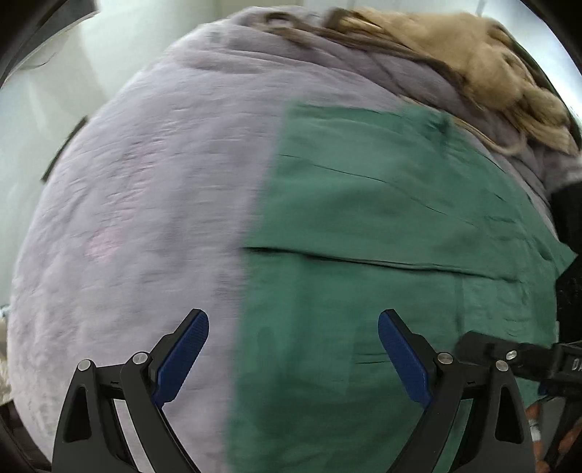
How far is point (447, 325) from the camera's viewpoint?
0.181 metres

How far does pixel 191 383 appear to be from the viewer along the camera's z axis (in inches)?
6.20

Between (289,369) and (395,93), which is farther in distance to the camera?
(395,93)

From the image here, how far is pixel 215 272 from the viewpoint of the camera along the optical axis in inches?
7.81

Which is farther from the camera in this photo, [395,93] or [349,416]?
[395,93]

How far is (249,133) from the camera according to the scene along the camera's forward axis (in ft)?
0.872

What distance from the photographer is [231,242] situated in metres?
0.210

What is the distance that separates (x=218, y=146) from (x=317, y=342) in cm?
24.6

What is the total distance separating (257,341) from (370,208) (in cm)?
16.7

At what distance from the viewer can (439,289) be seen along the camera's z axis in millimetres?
197

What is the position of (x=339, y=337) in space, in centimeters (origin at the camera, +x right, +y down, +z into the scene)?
(4.0, 7.5, 17.4)

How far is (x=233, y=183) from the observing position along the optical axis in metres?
0.235

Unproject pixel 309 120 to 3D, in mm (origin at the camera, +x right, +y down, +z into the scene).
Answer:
(25, -171, 274)

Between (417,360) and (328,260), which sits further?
(328,260)

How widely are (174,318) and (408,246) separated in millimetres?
234

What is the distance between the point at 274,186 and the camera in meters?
0.226

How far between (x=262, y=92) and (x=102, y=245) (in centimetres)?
32.2

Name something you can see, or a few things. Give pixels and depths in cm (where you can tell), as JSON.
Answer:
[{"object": "large green garment", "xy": [382, 233], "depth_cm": 21.1}, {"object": "lilac bedspread", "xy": [146, 218], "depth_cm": 21.1}, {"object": "tan furry blanket", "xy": [473, 62]}]
